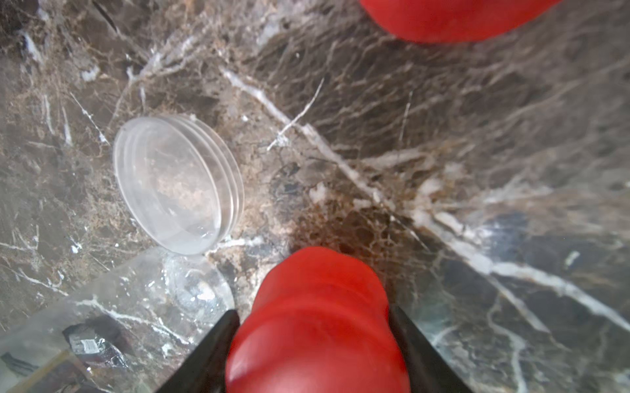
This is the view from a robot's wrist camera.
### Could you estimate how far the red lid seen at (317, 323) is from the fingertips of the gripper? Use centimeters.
about 3.3 centimeters

